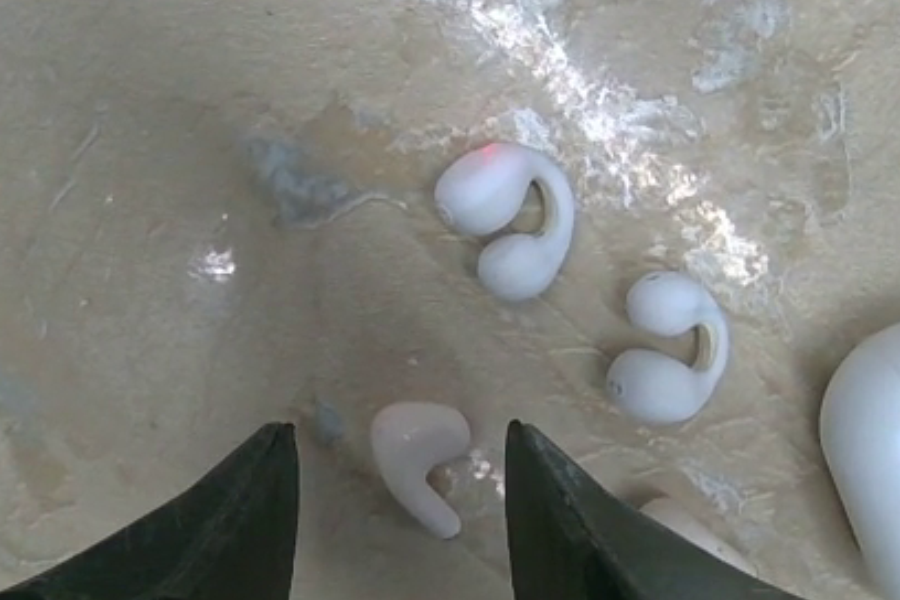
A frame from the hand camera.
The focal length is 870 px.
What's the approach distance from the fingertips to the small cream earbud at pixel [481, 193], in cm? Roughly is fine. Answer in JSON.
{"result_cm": 3}
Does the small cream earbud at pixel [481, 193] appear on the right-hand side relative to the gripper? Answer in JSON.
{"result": true}
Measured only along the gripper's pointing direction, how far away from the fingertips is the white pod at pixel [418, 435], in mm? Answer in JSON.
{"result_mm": 13}
